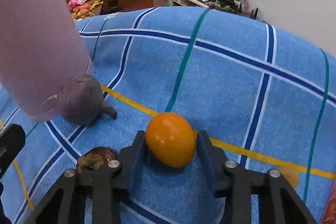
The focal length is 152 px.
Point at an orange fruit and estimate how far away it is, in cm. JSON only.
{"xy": [170, 139], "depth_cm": 9.7}
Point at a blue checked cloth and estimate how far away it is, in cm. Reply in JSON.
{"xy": [231, 78], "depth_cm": 13.0}
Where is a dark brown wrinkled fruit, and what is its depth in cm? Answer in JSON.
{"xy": [98, 156], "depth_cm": 9.5}
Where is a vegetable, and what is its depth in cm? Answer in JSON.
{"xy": [84, 98], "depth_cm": 11.7}
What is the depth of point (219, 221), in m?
0.079
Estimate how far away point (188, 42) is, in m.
0.145
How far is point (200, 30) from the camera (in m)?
0.144
